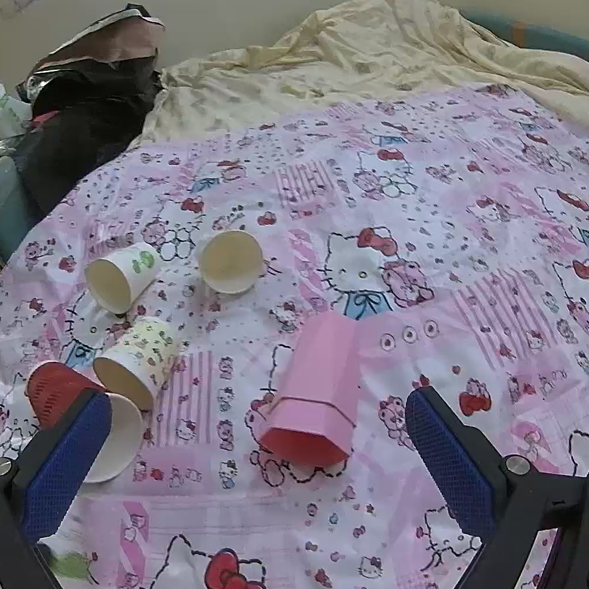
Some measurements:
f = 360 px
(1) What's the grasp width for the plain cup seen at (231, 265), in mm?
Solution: 71 mm
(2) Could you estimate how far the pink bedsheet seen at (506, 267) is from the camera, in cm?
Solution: 31.1 cm
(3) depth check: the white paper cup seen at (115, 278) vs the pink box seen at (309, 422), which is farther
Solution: The white paper cup
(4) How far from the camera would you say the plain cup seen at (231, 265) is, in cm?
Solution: 38.4 cm
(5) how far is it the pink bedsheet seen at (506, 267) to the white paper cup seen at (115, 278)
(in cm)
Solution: 43.0 cm
